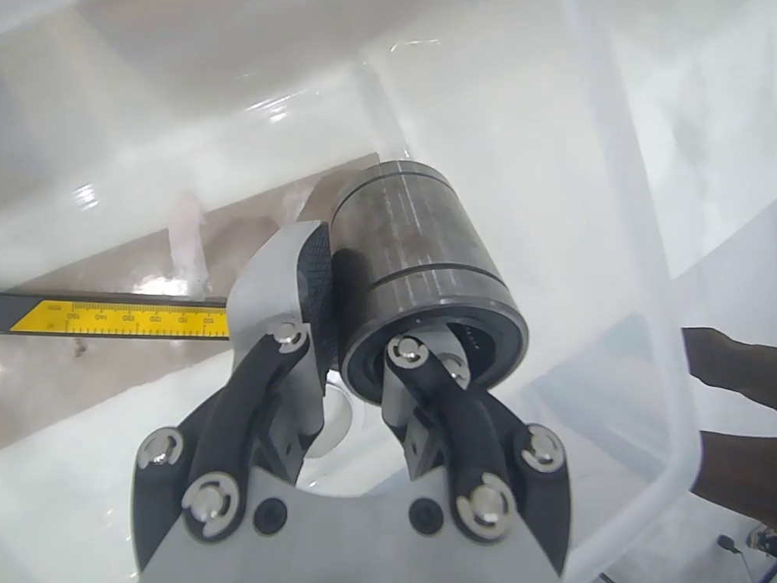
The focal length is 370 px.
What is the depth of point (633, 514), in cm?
11.7
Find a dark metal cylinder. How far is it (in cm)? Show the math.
Location: (418, 263)
Edges: (333, 290), (495, 267)
Apparent size = √((495 - 333)² + (290 - 267)²) = 164 px
Actual size ≈ 4.9 cm
Distance = focal length · actual size / apparent size = 370 · 4.9 / 164 = 11.1 cm
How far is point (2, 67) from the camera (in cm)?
13.2
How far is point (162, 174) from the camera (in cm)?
15.0
